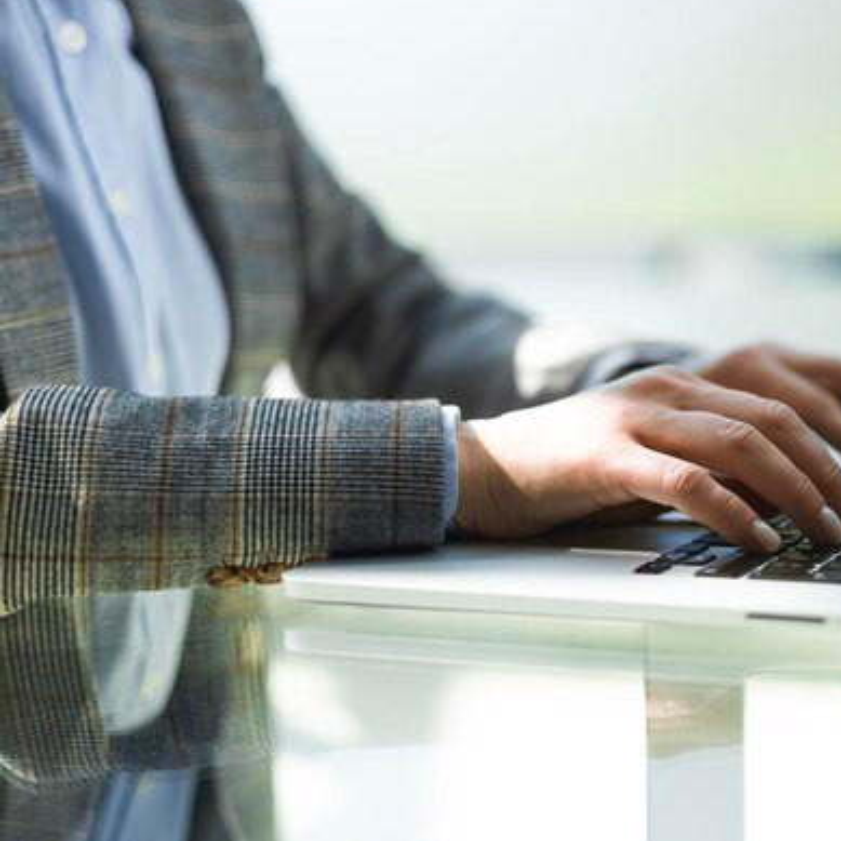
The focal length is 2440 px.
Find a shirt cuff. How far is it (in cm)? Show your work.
Location: (450, 465)
Edges: (448, 537), (450, 407)
Span in pixels = √((450 − 448)² + (537 − 407)²) = 130 px
Real span ≈ 4.6 cm
Depth = focal length × real span ÷ span in pixels = 2440 × 4.6 ÷ 130 = 86.3 cm
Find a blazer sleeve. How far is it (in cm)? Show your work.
Location: (420, 316)
Edges: (303, 256), (671, 359)
Span in pixels = √((671 − 303)² + (359 − 256)²) = 382 px
Real span ≈ 19.7 cm
Depth = focal length × real span ÷ span in pixels = 2440 × 19.7 ÷ 382 = 125.8 cm
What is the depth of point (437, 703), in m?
0.714
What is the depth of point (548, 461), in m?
0.841
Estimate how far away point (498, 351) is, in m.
1.175
